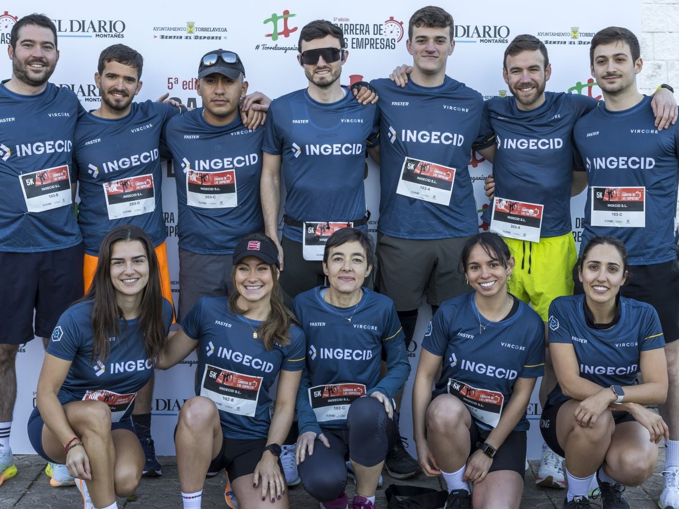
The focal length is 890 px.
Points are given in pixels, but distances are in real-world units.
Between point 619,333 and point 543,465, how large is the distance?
84 cm

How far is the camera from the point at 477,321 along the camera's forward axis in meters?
3.81

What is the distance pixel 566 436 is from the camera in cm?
372

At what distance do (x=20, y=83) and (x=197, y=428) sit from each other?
191 cm

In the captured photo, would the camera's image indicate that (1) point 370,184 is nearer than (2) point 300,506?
No

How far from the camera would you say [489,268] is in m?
3.73

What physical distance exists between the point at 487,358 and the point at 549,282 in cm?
69

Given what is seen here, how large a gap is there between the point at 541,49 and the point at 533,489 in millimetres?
2030

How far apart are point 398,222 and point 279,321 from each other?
0.92 metres

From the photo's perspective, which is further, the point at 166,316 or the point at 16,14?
the point at 16,14

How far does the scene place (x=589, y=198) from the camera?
4.10m

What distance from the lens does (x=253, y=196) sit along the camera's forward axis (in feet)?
14.1

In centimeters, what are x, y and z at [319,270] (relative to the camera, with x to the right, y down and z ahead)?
(-10, 8, 427)

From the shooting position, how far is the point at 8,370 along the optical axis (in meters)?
4.25

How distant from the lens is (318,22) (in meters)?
4.09

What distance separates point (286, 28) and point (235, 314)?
1629mm

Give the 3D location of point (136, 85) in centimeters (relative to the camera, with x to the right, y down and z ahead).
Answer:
(-96, -80, 420)

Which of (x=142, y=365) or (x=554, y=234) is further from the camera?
(x=554, y=234)

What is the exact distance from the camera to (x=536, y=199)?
4.26m

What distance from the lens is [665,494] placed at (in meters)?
3.85

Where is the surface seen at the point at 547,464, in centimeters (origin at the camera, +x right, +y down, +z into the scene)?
(97, 98, 419)
